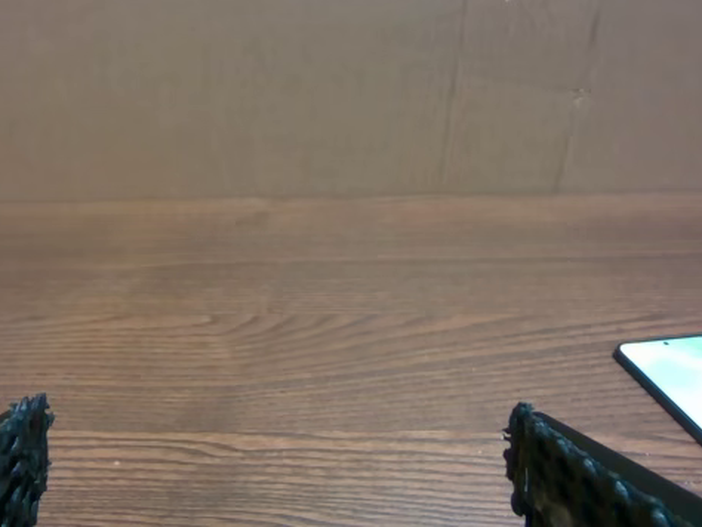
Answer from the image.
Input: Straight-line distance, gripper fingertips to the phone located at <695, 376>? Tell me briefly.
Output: Around 354 millimeters, I'd say.
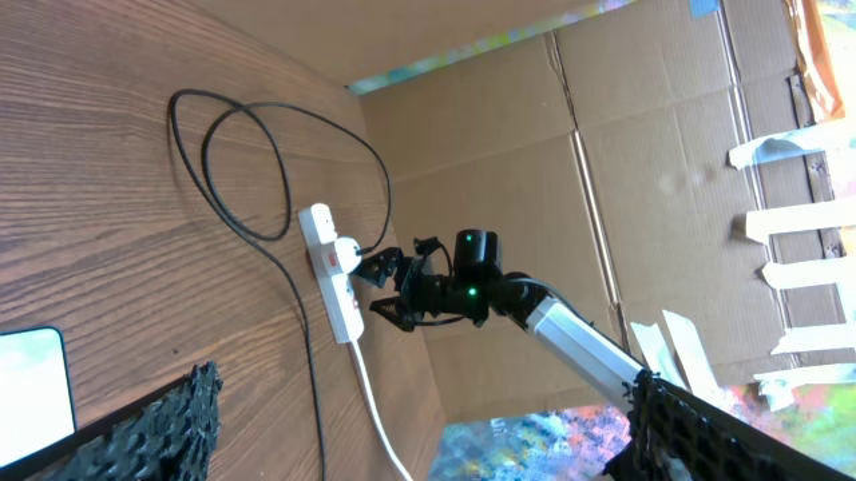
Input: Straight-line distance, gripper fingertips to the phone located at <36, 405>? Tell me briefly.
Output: Around 295 millimeters, I'd say.
